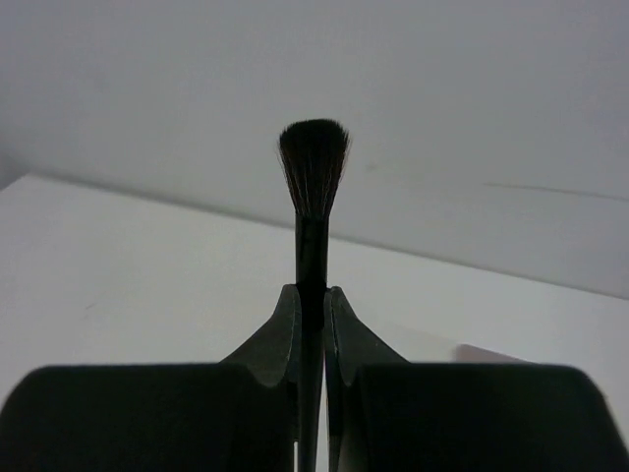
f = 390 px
Q: Need depth of the black brush at 313,171 from the camera. Measure in metres. Use a full sentence.
A: The camera is separated from the black brush at 313,171 by 0.120 m.
Q: Need depth of the point at 210,265 from the camera. Measure in metres. Use a full sentence.
A: The camera is separated from the point at 210,265 by 0.552 m.
Q: Need depth of the point at 49,92 from the camera. Measure in metres. Use a full sentence.
A: The camera is separated from the point at 49,92 by 0.585 m.
Q: Need depth of the point at 481,30 from the camera. Measure in metres. Use a full sentence.
A: The camera is separated from the point at 481,30 by 0.348 m.
Q: Need depth of the point at 58,310 from the camera. Measure in metres. Use a full sentence.
A: The camera is separated from the point at 58,310 by 0.503 m.
Q: Need depth of the point at 213,126 from the camera. Measure in metres. Use a full sentence.
A: The camera is separated from the point at 213,126 by 0.523 m.
Q: Estimate the distance between the camera and the point at 426,314. Measure in metres. Use a full sentence.
A: The distance between the lens and the point at 426,314 is 0.480 m.
